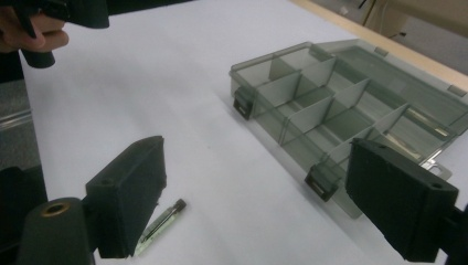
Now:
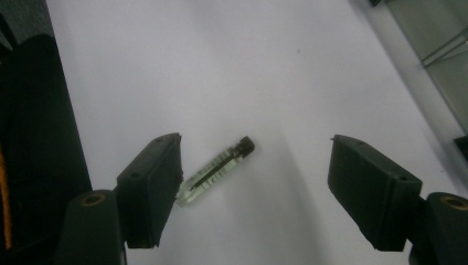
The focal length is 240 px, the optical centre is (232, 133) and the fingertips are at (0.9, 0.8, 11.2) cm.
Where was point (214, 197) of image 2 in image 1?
[160, 245]
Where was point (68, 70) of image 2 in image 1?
[47, 169]
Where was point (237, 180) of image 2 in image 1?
[176, 230]
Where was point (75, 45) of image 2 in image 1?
[55, 158]
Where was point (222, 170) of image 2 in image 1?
[164, 224]
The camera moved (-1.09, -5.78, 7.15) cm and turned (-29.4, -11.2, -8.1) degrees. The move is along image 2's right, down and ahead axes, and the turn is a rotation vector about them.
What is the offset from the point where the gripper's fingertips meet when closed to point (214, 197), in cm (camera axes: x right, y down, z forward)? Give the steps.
Same point in image 1: (160, 245)
Lens distortion: small
Corrected for the turn = (160, 245) rotated by (29.4, 11.2, 8.1) degrees = (209, 106)
Parallax in y = 106 - 197 = -91 px
Pixels from centre = 106 - 133 = -27 px
Depth = (focal length * move down - pixels from centre * move ahead) / parallax = (240 * (-5.78) - (-27) * 7.15) / (-91) = (-1387.2 - (-193.05)) / (-91) = -1194.15 / (-91) = 13.1 cm
Right of the camera = (x - centre x) * depth / focal length = (214 - 232) * 13.1 / 240 = -1.0 cm
Down from the camera = (y - centre y) * depth / focal length = (197 - 133) * 13.1 / 240 = 3.5 cm
From the fingertips = (right, down, depth) - fingertips = (-1.0, 3.5, 13.1) - (0.9, 0.8, 11.2) = (-1.9, 2.7, 1.9) cm
Would closing now pinch that exact spot? no
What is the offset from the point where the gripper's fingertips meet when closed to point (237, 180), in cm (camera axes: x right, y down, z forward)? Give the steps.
Same point in image 1: (176, 230)
Lens distortion: small
Corrected for the turn = (176, 230) rotated by (29.4, 11.2, 8.1) degrees = (223, 96)
Parallax in y = 96 - 180 = -84 px
Pixels from centre = 96 - 133 = -37 px
Depth = (focal length * move down - pixels from centre * move ahead) / parallax = (240 * (-5.78) - (-37) * 7.15) / (-84) = (-1387.2 - (-264.55)) / (-84) = -1122.65 / (-84) = 13.4 cm
Right of the camera = (x - centre x) * depth / focal length = (237 - 232) * 13.4 / 240 = 0.3 cm
Down from the camera = (y - centre y) * depth / focal length = (180 - 133) * 13.4 / 240 = 2.6 cm
From the fingertips = (right, down, depth) - fingertips = (0.3, 2.6, 13.4) - (0.9, 0.8, 11.2) = (-0.6, 1.8, 2.2) cm
Would closing now pinch that exact spot? no
